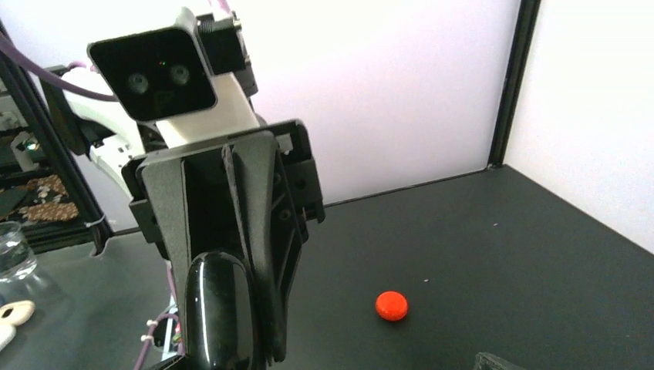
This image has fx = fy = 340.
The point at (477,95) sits 820 mm from the camera.
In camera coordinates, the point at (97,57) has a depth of 125 mm.
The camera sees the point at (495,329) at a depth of 488 mm.
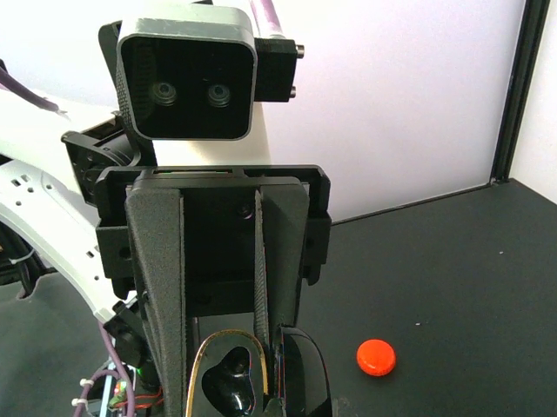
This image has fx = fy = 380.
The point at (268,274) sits 133 mm from the camera.
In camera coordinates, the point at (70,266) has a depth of 407 mm.
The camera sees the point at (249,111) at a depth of 133 mm.
